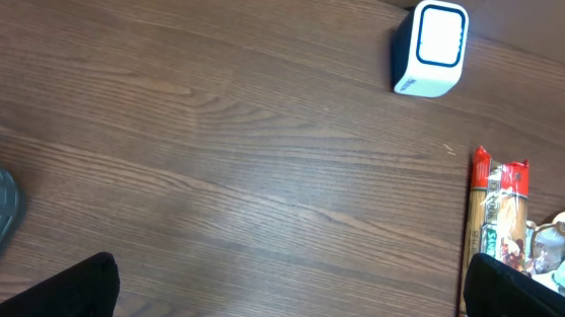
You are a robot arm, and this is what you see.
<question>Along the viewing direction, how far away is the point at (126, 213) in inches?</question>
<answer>16.5 in.</answer>
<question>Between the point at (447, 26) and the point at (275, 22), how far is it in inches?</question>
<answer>10.1 in.</answer>
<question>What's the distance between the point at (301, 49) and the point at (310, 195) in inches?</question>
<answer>9.1 in.</answer>
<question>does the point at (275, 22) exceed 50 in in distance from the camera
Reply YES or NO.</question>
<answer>NO.</answer>
